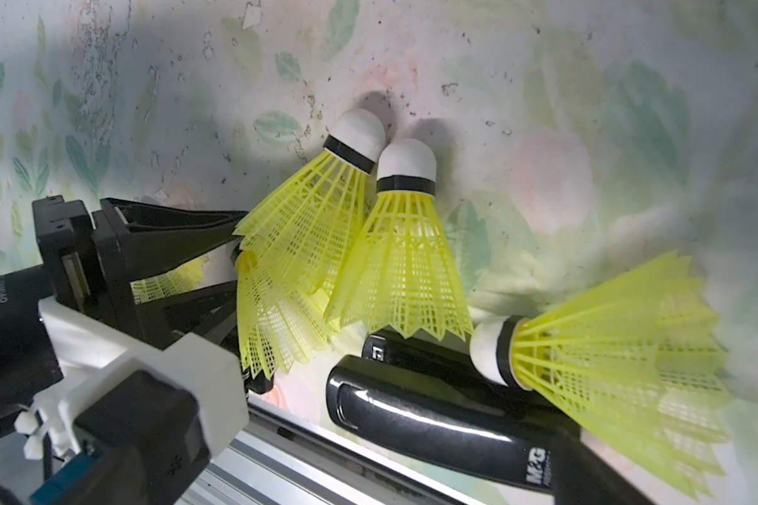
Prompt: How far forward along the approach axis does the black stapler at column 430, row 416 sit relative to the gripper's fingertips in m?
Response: approx. 0.061 m

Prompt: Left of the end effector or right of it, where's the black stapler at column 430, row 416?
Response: right

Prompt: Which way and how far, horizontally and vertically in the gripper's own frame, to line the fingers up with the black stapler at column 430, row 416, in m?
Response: right 0.039 m and down 0.059 m

